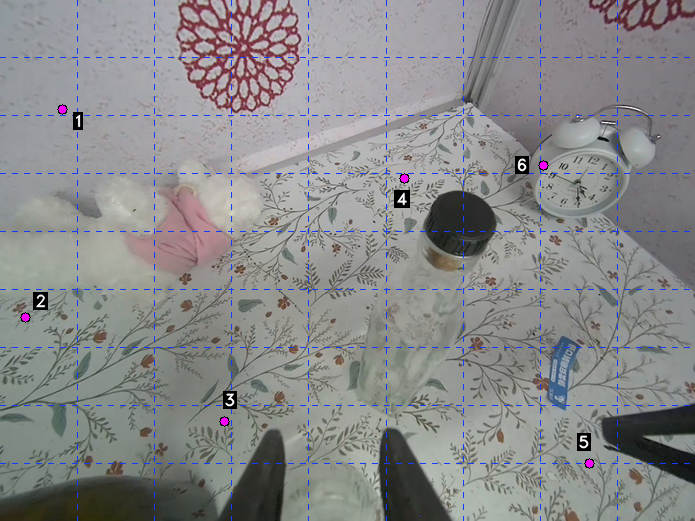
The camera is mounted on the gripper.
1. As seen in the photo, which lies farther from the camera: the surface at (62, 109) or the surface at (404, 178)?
It's the surface at (404, 178).
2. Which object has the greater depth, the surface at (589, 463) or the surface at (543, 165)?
Looks like the surface at (543, 165).
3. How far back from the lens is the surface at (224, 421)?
0.334 meters from the camera.
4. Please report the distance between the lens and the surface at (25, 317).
The camera is 0.392 meters from the surface at (25, 317).
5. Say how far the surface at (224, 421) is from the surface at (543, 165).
About 0.502 meters, straight-line.
